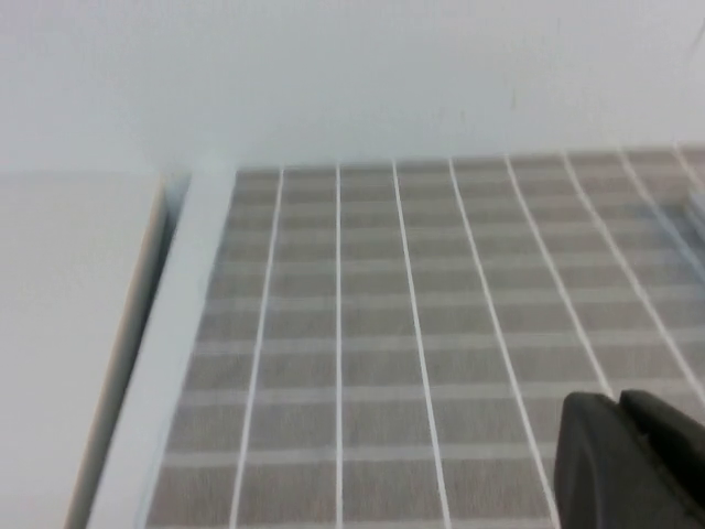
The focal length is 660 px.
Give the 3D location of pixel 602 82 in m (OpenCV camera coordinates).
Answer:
(0.219, -0.166, 0.579)

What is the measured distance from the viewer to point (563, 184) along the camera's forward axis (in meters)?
0.566

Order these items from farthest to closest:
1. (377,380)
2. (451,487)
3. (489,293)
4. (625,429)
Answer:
(489,293)
(377,380)
(451,487)
(625,429)

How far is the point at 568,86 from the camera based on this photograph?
580mm

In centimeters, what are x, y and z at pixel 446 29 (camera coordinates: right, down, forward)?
(8.0, -19.8, 54.1)

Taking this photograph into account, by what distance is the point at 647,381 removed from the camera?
378 millimetres

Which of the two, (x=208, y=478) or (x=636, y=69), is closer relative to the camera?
(x=208, y=478)

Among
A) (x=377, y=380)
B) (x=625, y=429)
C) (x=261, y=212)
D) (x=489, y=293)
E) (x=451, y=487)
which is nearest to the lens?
(x=625, y=429)

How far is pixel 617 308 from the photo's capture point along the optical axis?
1.414 ft

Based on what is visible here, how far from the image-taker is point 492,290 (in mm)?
449

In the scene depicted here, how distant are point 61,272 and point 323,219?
197 mm

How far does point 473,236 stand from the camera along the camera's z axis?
504 millimetres

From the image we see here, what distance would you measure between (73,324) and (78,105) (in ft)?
0.718

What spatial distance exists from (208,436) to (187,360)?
6.3 centimetres

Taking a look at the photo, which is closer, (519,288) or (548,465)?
(548,465)

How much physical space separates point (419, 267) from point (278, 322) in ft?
0.368

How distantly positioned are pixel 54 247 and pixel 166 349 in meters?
0.163

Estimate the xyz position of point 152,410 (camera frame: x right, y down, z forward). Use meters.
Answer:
(-0.108, 0.076, 0.370)

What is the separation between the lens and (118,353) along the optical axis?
416mm

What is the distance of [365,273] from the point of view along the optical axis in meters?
0.469

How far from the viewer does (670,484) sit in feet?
0.266

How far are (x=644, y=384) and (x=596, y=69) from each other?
1.018ft

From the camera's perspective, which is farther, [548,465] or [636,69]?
[636,69]
